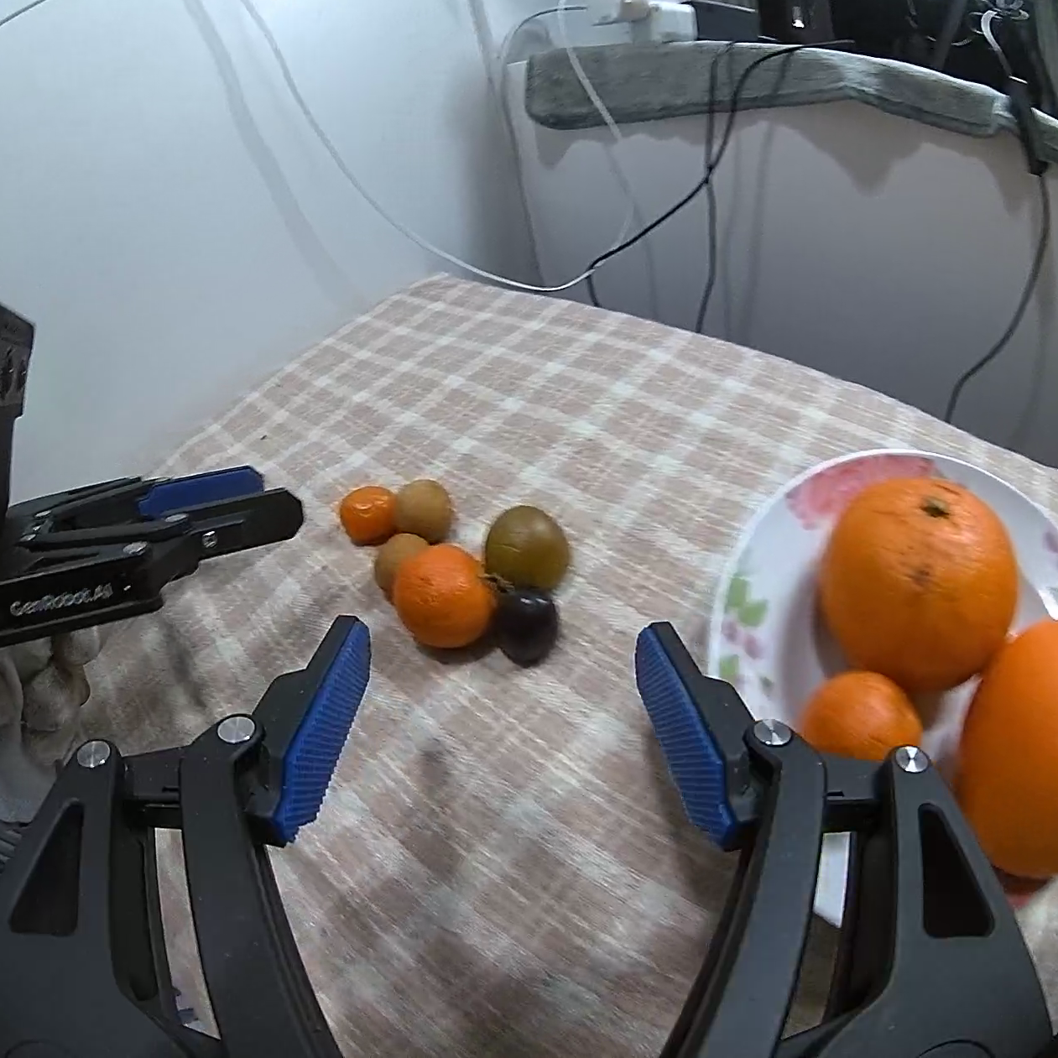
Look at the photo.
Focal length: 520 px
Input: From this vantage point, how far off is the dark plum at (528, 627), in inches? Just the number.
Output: 6.7
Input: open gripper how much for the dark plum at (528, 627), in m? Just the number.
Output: 0.022
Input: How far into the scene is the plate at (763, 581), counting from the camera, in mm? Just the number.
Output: 149
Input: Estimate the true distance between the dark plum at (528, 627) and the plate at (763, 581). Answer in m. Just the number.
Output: 0.079
